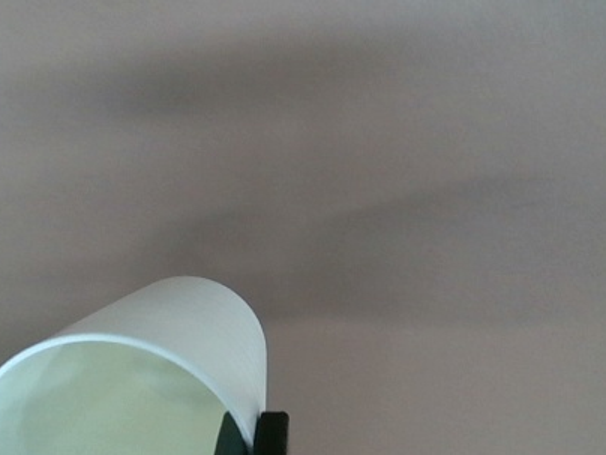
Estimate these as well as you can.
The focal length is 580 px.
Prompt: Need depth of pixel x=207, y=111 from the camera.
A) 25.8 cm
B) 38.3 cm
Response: A

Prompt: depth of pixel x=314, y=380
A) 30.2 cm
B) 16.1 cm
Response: A

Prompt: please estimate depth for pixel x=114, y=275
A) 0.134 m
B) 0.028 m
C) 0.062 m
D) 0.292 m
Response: D

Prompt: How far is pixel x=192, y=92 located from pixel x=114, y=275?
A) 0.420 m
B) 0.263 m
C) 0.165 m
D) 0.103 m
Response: D

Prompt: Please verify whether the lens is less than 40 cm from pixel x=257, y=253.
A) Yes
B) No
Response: A

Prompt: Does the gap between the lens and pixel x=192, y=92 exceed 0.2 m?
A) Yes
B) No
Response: A

